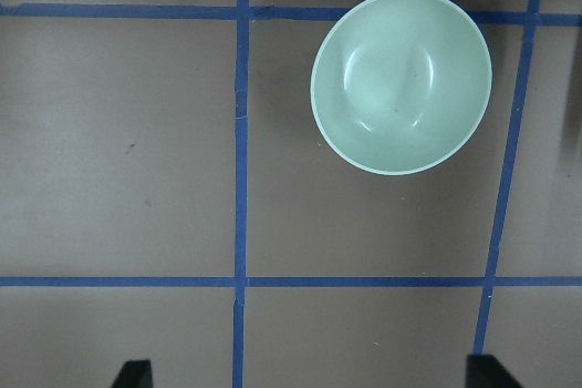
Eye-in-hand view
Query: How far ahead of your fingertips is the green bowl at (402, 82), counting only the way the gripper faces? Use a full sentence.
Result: The fingertips would draw level with the green bowl at (402, 82) after a forward move of 287 millimetres.
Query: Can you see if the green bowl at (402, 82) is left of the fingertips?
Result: No
